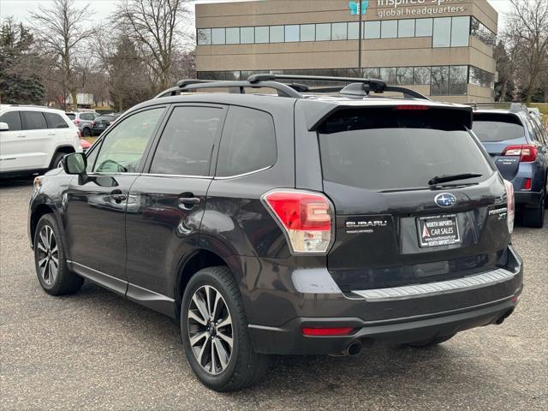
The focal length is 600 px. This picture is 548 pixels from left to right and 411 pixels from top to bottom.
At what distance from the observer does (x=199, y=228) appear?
3.58m

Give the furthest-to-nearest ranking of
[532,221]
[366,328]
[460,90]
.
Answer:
[460,90] > [532,221] > [366,328]

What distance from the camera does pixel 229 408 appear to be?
3.40 m

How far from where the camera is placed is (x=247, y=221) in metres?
3.27

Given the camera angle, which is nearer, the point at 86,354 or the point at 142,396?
the point at 142,396

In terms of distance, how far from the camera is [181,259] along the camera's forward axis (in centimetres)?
377

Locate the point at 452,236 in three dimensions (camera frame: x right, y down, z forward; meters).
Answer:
(1.00, 0.17, 3.34)

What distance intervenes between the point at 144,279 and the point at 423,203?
6.71ft

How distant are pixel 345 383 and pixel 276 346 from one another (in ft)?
2.64

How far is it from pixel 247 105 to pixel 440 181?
1234 mm

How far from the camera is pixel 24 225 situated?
9.49m

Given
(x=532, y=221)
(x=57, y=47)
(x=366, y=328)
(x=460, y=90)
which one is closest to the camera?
(x=366, y=328)

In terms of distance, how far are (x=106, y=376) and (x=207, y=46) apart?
59.1 m

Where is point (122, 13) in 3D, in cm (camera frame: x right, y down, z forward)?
(-1116, -1420, 4419)

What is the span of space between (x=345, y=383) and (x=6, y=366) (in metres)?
2.24

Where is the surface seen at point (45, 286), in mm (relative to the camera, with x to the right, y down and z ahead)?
(-2147, 761, 5629)

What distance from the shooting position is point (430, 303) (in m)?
3.16

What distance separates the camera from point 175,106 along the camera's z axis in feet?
14.0

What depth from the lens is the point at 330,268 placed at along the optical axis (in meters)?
3.06

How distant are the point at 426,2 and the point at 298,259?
54784 millimetres

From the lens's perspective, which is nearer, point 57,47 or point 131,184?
point 131,184

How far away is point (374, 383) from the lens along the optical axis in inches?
148
